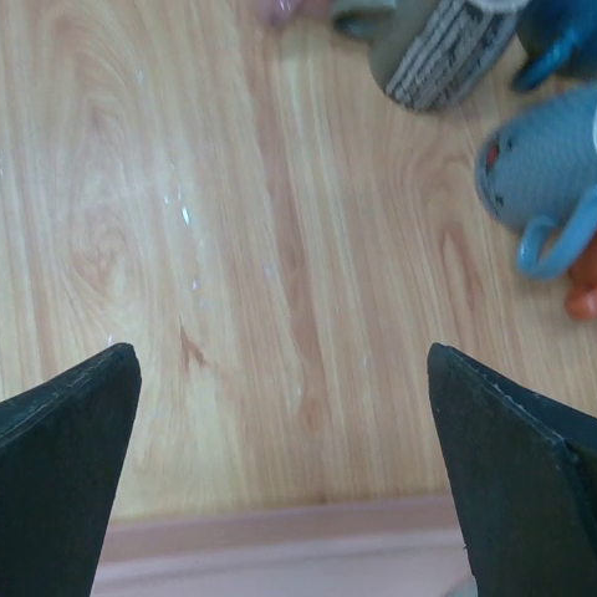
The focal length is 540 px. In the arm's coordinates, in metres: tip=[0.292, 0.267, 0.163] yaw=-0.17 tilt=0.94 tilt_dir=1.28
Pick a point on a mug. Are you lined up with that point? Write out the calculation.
Mug: at (591, 146)
Spot straight below the gripper: (240, 344)
Error right in the picture ~ 0.146 m
Error up in the picture ~ 0.085 m
Picture right, in the arm's axes = (cos(yaw), sin(yaw)) = (cos(-0.17), sin(-0.17)) = (0.986, -0.169)
Picture up, in the arm's axes = (-sin(yaw), cos(yaw)) = (0.169, 0.986)
Move = error right * picture right + error up * picture up = 0.146 * (0.986, -0.169) + 0.085 * (0.169, 0.986) = (0.158, 0.059) m
New position = tip + move = (0.292, 0.267) + (0.158, 0.059) = (0.450, 0.326) m
Distance to move = sqrt(0.158**2 + 0.059**2) = 0.169 m
Lined up (within 0.02 m)? 0.169 >= 0.02, so no
